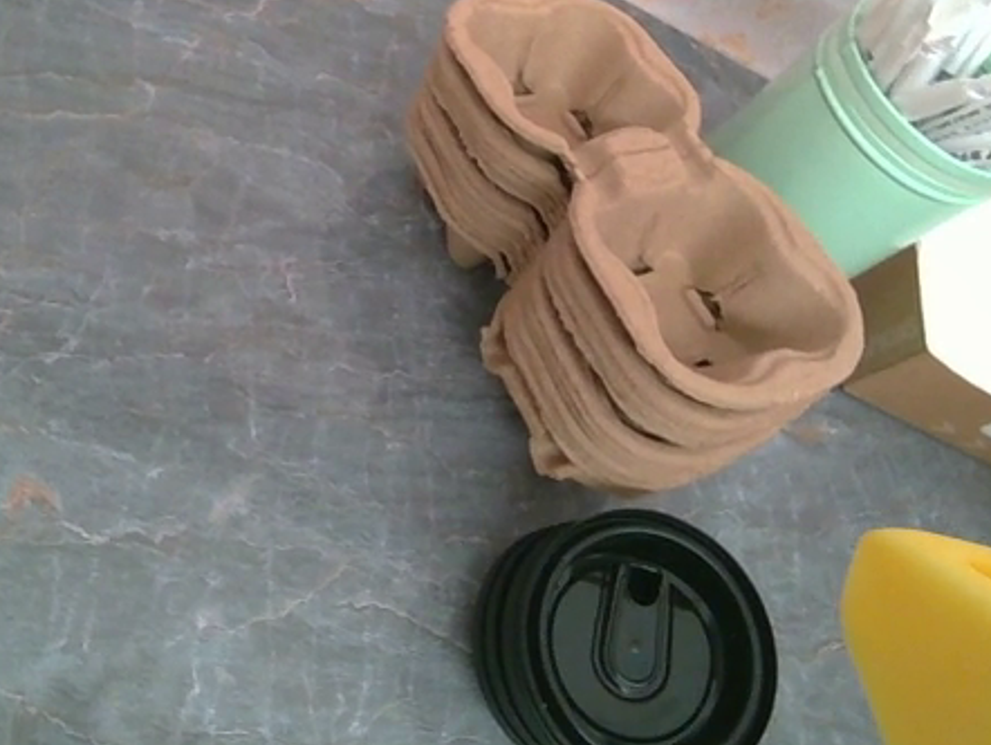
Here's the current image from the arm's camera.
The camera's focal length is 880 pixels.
In the camera image, is it false that the mint-green tumbler at (x=855, y=162) isn't on the round black plastic lid at (x=626, y=645)'s right?
Answer: yes
If the robot finishes with the round black plastic lid at (x=626, y=645) and moves on to the mint-green tumbler at (x=855, y=162), is its sideways motion in the image to the right or left?
Answer: right
Scanning the photo from top to bottom, do you reach the mint-green tumbler at (x=855, y=162) after the round black plastic lid at (x=626, y=645)?
Answer: no
